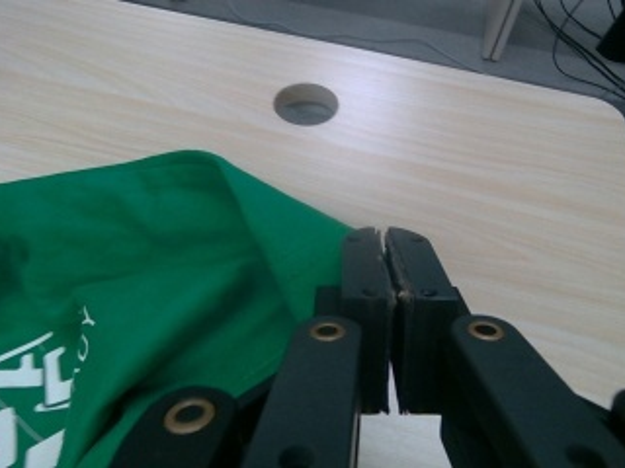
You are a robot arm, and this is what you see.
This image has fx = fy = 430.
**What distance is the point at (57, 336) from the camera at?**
Maybe 22.9 cm.

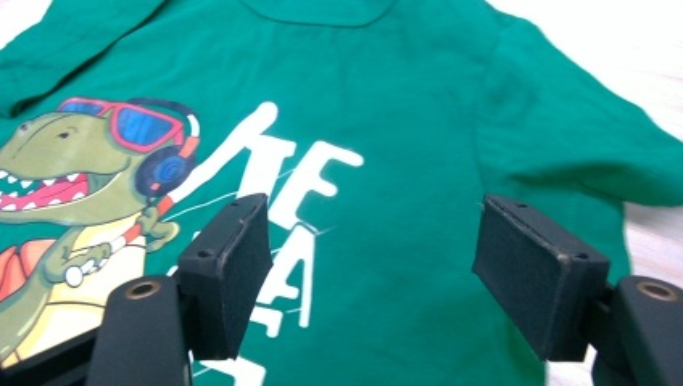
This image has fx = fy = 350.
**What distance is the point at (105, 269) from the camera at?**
Maybe 15.5 cm.

